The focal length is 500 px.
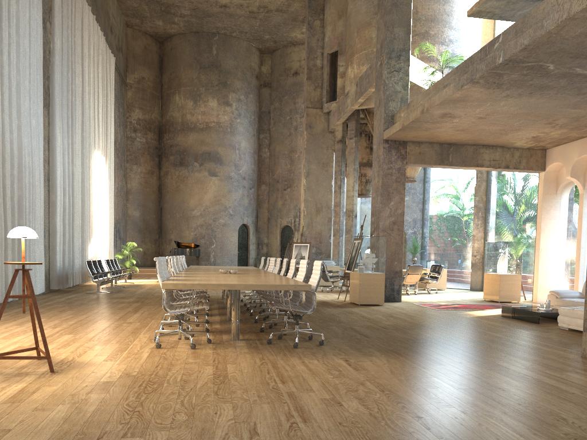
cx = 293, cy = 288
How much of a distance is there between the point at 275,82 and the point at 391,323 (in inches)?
835

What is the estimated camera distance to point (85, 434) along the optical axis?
9.71 ft

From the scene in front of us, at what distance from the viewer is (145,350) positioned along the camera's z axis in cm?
554

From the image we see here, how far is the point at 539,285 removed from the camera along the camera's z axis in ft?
42.2

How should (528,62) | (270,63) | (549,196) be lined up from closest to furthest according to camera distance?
(528,62) → (549,196) → (270,63)

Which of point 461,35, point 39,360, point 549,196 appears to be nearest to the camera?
point 39,360

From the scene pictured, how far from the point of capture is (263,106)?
26496 millimetres

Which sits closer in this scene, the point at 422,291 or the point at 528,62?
the point at 528,62

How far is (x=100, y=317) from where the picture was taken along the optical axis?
8247mm

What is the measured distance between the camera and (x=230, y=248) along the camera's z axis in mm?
24963

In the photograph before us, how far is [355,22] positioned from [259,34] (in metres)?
9.62

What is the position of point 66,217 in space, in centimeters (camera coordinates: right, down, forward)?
(-599, -185, 1332)

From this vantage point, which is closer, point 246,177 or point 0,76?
point 0,76

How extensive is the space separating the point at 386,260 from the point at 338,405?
8793 millimetres

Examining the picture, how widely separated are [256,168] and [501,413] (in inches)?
944

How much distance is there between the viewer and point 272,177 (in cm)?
2647

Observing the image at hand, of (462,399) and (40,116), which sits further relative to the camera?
(40,116)

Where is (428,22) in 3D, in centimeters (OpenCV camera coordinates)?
(393, -775, 1467)

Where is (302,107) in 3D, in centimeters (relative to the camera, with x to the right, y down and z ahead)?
(44, -901, 2512)

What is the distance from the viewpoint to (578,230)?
39.3 ft

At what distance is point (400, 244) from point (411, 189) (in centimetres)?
740

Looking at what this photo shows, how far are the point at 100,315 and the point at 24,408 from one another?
5.24 m

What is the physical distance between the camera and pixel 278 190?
85.4 ft
